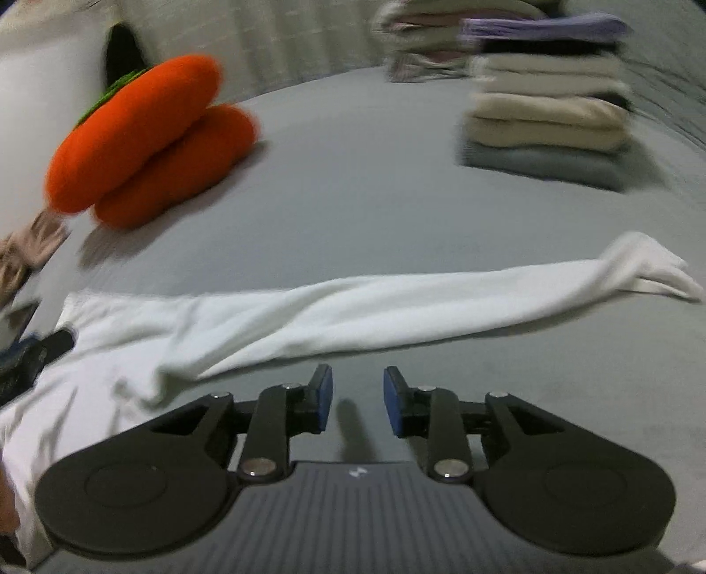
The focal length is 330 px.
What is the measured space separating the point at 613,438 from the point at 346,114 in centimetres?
68.1

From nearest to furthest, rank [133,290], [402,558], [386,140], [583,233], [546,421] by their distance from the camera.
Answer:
[402,558] → [546,421] → [583,233] → [133,290] → [386,140]

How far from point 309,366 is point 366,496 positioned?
155mm

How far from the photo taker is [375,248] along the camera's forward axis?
0.274 m

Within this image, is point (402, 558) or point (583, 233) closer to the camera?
point (402, 558)

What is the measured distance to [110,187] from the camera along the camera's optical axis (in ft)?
1.223

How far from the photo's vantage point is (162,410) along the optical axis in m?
0.198

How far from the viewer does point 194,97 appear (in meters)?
0.383

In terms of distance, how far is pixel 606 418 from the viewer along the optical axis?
13.0 centimetres

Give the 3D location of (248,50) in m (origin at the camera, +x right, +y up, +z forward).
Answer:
(-0.751, 1.695, 1.739)

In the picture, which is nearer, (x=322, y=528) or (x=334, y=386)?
(x=322, y=528)

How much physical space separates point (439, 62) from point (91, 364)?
0.989m

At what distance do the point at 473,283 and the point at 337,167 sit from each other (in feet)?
0.918

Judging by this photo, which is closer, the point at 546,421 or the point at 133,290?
the point at 546,421

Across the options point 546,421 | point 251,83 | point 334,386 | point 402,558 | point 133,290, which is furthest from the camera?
point 251,83

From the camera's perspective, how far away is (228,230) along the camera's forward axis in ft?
1.171

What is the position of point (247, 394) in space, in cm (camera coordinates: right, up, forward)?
(-6.9, -6.4, 19.4)

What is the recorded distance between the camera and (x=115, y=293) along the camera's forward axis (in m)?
0.329

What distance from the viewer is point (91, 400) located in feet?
0.690

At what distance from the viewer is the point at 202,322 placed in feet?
0.766

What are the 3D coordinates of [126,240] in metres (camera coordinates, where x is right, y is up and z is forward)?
(-0.368, 0.086, 0.431)

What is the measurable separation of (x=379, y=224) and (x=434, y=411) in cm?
23.6

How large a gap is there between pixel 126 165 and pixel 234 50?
6.946 feet
